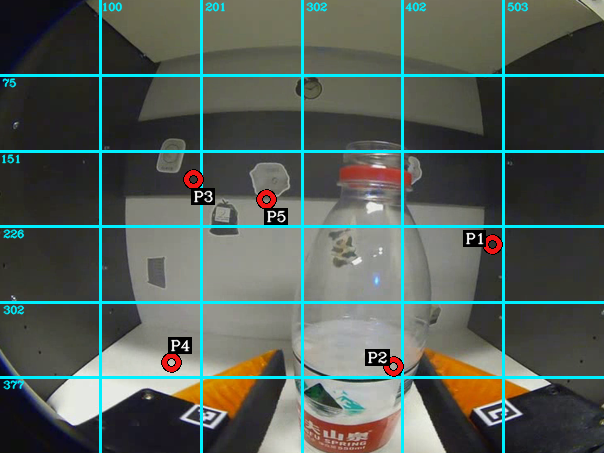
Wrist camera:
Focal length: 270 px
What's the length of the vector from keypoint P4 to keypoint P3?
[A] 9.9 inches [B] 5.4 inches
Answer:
A
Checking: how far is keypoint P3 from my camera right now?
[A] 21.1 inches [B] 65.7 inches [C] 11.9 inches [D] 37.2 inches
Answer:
C
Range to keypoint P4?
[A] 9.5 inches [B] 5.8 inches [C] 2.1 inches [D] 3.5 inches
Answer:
A
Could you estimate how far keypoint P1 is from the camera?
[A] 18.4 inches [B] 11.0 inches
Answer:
B
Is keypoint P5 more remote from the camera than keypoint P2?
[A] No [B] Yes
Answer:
B
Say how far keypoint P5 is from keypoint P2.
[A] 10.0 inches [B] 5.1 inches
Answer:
A
